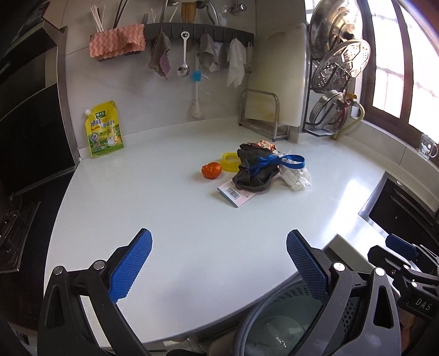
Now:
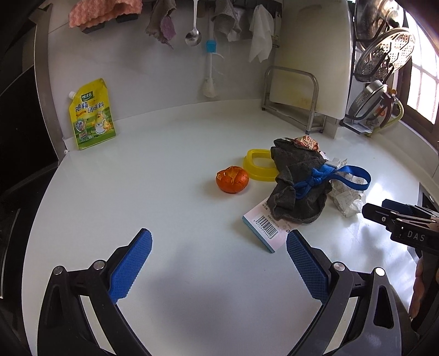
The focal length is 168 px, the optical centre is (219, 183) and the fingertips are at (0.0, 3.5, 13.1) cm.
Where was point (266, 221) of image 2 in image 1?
[232, 190]
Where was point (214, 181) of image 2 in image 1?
[200, 172]
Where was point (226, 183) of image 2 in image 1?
[207, 171]
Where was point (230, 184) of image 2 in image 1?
[209, 171]
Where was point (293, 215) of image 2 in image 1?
[248, 185]
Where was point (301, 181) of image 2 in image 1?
[253, 165]
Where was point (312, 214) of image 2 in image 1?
[262, 184]
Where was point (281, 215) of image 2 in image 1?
[241, 186]
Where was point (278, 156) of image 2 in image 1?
[241, 154]
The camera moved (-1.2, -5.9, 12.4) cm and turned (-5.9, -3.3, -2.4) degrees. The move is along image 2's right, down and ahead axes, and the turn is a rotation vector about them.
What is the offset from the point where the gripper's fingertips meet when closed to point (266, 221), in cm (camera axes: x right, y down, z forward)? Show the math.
Match in image 1: (232, 190)
Lens distortion: small
Corrected for the turn = (232, 190) rotated by (5.9, 3.3, 2.4) degrees = (242, 173)
Disparity in y = 173 - 221 = -48 px
Pixels from centre = 173 - 183 = -10 px
Depth = (focal length * move down - pixels from centre * move ahead) / disparity = (168 * (-5.9) - (-10) * 12.4) / (-48) = (-991.2 - (-124)) / (-48) = -867.2 / (-48) = 18.1 cm
Right of the camera ~ 5.3 cm
Down from the camera ~ 4.3 cm
Offset = (right, down, depth) - fingertips = (5.3, 4.3, 18.1) - (0.0, 3.5, 13.1) = (5.3, 0.8, 5.0) cm
If I closed now, would that point be between the fingertips? no
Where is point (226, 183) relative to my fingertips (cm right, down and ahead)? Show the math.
Match in image 1: (207, 171)
Lens distortion: small
Corrected for the turn = (207, 171) rotated by (5.9, 3.3, 2.4) degrees = (217, 153)
Disparity in y = 153 - 183 = -30 px
Pixels from centre = 153 - 183 = -30 px
Depth = (focal length * move down - pixels from centre * move ahead) / disparity = (168 * (-5.9) - (-30) * 12.4) / (-30) = (-991.2 - (-372)) / (-30) = -619.2 / (-30) = 20.6 cm
Right of the camera = (x - centre x) * depth / focal length = (226 - 219) * 20.6 / 168 = 0.9 cm
Down from the camera = (y - centre y) * depth / focal length = (183 - 183) * 20.6 / 168 = 0.0 cm
Offset = (right, down, depth) - fingertips = (0.9, 0.0, 20.6) - (0.0, 3.5, 13.1) = (0.9, -3.5, 7.5) cm
If I closed now, would that point be between the fingertips? no
